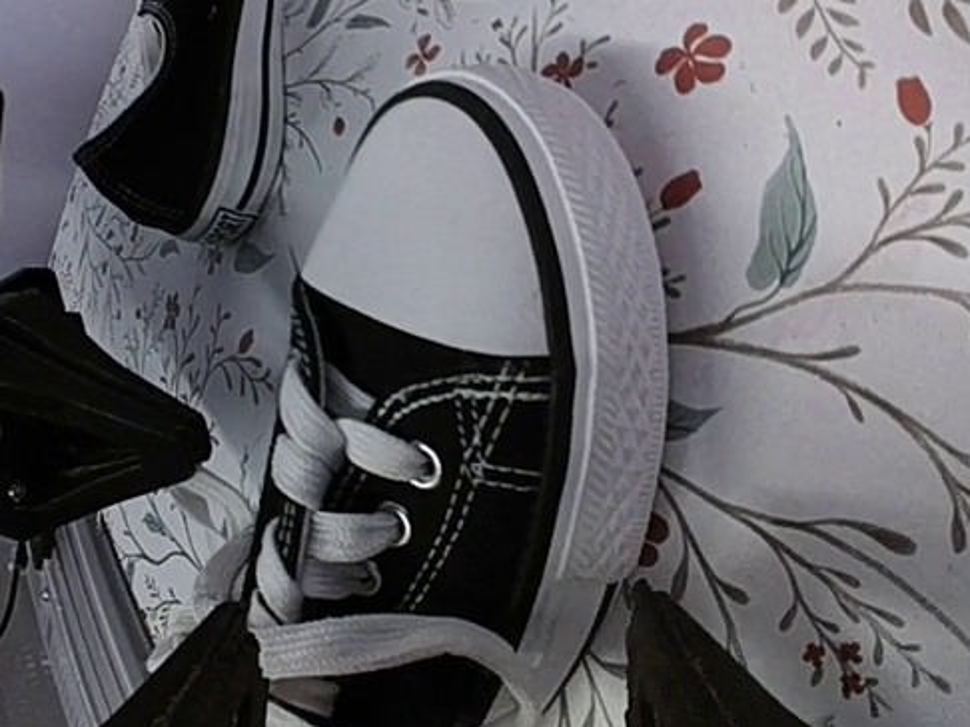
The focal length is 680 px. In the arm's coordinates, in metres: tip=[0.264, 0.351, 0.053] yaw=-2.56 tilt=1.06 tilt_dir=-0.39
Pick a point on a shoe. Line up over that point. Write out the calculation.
Shoe: at (456, 506)
Where the gripper would land: (517, 619)
Error right in the picture: about -0.008 m
Error up in the picture: about 0.020 m
Picture right, in the arm's axes = (cos(yaw), sin(yaw)) = (cos(-2.56), sin(-2.56)) = (-0.836, -0.549)
Picture up, in the arm's axes = (-sin(yaw), cos(yaw)) = (0.549, -0.836)
Move = error right * picture right + error up * picture up = -0.008 * (-0.836, -0.549) + 0.020 * (0.549, -0.836) = (0.018, -0.012) m
Target = tip + move = (0.264, 0.351) + (0.018, -0.012) = (0.282, 0.339) m
Distance to move = sqrt(0.018^2 + (-0.012)^2) = 0.022 m
Lined up to begin with (within 0.02 m)? 0.022 >= 0.02, so no
